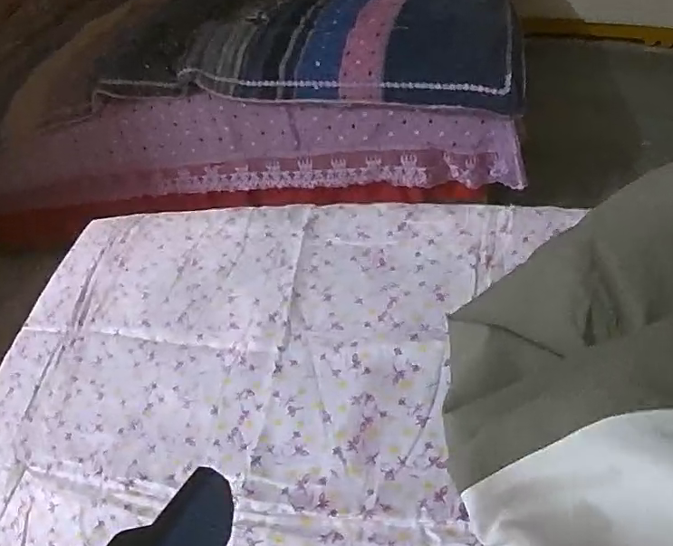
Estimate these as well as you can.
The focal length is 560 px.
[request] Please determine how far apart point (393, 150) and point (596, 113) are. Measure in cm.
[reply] That's roughly 95.5 centimetres.
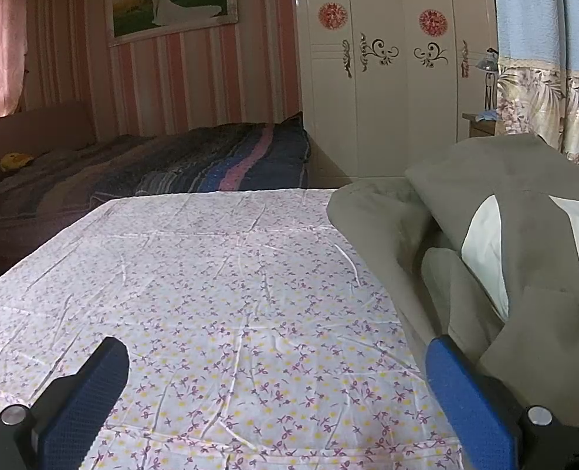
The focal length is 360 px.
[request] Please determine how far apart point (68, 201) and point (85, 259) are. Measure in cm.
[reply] That's roughly 134.2 centimetres.
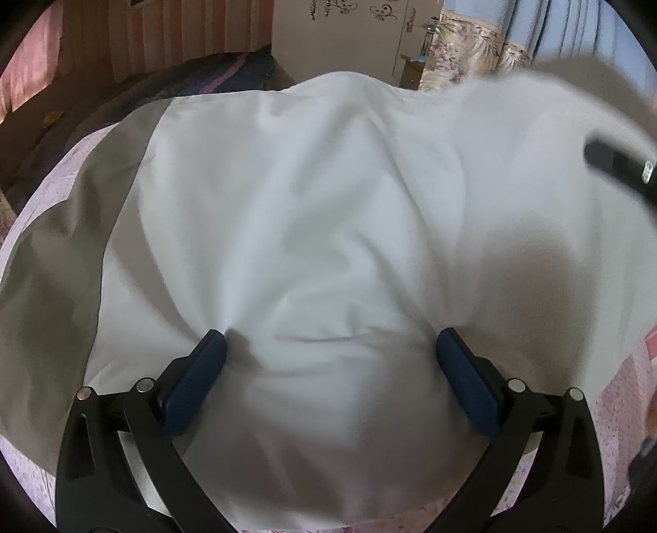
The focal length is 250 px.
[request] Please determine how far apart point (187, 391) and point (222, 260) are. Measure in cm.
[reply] That's roughly 7.4 centimetres.
